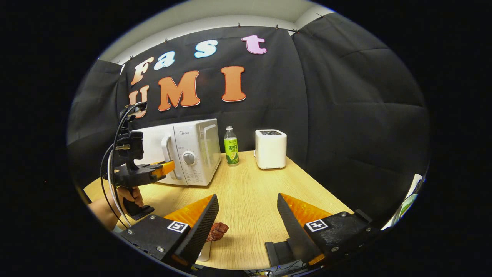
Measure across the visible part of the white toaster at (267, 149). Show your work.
Actual size ≈ 12.4 cm
Edge pixels: (255, 149), (286, 149)
Size in the image = 286 - 255 = 31 px
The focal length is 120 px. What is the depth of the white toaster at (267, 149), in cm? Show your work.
Distance = focal length * actual size / size in the image = 120 * 12.4 / 31 = 48.0 cm
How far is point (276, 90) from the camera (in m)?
0.722
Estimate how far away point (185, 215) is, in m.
0.085
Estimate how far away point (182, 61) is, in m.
0.612
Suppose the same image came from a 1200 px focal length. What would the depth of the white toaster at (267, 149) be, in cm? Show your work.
Distance = focal length * actual size / size in the image = 1200 * 12.4 / 31 = 480.0 cm
